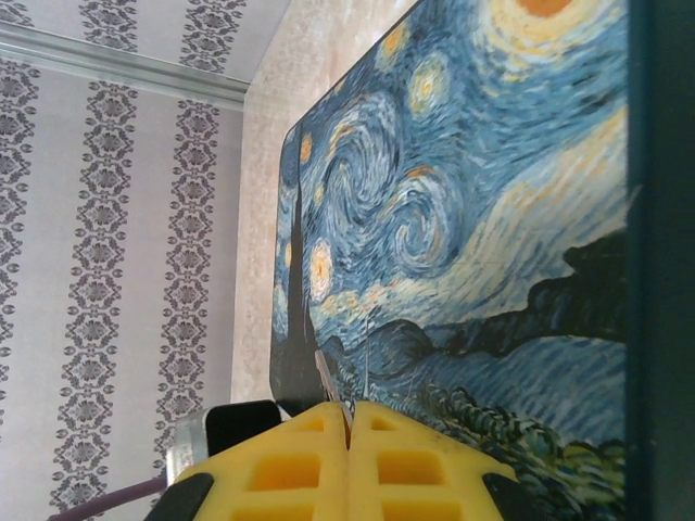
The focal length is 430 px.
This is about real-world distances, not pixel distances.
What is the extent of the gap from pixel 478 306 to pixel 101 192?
28.65 inches

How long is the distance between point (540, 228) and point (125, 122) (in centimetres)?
77.2

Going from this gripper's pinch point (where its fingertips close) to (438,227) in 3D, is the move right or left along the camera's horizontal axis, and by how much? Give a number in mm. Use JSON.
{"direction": "right", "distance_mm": 20}

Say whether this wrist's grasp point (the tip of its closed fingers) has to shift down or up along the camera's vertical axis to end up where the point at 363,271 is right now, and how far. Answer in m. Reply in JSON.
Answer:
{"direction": "up", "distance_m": 0.033}

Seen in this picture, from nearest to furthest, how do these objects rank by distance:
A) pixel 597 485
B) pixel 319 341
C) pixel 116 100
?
pixel 597 485 < pixel 319 341 < pixel 116 100

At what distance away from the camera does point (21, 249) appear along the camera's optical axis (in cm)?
61.6

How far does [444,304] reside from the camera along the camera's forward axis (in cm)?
9.3

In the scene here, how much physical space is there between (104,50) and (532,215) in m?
0.789

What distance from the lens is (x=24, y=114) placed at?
63.3cm

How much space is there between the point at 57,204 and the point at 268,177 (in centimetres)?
35.8

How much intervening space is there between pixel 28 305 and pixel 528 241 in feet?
2.409

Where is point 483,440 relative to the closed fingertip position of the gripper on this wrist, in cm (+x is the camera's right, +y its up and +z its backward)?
(2.5, 0.2, 1.2)

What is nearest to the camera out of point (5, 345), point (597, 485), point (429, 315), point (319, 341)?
point (597, 485)

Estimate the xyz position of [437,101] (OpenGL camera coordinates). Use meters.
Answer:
(0.021, 0.038, -0.099)

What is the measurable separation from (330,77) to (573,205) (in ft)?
1.112

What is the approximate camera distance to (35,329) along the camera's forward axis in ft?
2.015

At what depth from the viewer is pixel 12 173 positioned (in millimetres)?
620

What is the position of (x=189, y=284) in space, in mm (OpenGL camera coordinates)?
(-265, -33, -715)

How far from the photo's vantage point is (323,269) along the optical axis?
15.5cm

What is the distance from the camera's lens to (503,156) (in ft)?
0.261

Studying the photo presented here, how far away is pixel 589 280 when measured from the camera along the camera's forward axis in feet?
0.209

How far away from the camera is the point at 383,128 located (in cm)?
12.1

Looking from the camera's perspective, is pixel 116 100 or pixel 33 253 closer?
pixel 33 253

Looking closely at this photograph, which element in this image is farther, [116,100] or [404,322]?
[116,100]

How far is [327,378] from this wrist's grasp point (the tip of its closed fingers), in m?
0.055

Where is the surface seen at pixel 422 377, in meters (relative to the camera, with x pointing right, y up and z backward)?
(0.017, -0.026, -0.099)

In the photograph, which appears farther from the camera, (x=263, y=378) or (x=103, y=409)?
(x=103, y=409)
